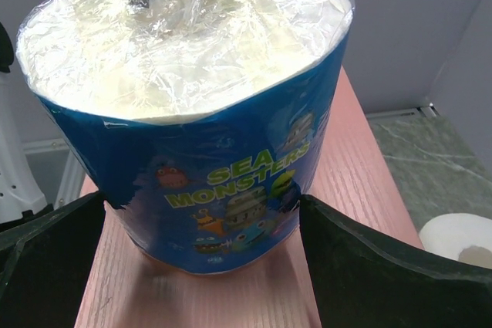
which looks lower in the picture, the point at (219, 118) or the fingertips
The fingertips are lower in the picture.
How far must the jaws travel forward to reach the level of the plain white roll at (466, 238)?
The along-axis distance from the fingertips to the plain white roll at (466, 238) works out to 2.4 in.
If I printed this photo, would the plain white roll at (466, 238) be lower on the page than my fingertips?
Yes.
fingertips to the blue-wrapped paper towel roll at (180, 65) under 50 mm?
No.
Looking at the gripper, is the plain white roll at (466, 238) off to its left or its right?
For alignment with the plain white roll at (466, 238), the direction of travel is right.
